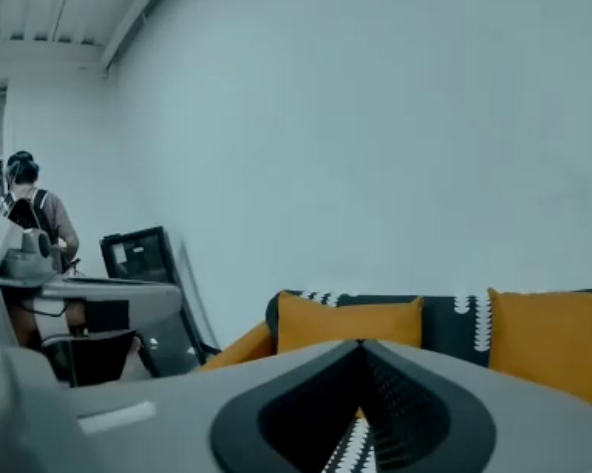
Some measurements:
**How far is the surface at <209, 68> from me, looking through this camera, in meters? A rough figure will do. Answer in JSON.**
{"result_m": 1.07}

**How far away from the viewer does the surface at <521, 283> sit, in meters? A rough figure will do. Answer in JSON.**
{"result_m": 0.48}

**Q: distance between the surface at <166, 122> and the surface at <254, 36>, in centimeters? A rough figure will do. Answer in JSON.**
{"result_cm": 81}

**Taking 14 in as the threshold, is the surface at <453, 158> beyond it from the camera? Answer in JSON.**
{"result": true}

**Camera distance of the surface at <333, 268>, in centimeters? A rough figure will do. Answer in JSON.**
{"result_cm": 88}

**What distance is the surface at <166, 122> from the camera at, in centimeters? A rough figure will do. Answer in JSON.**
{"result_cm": 137}

